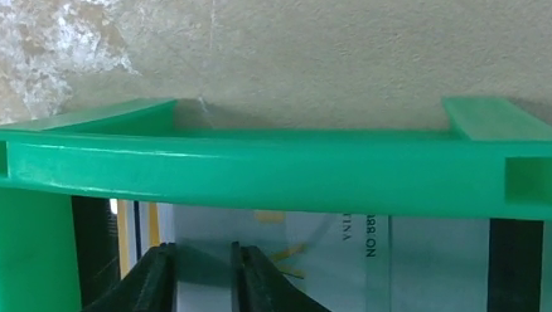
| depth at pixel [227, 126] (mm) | 168 |
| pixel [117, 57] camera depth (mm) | 171 |
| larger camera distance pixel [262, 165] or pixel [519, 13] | pixel [519, 13] |
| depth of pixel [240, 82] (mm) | 165 |
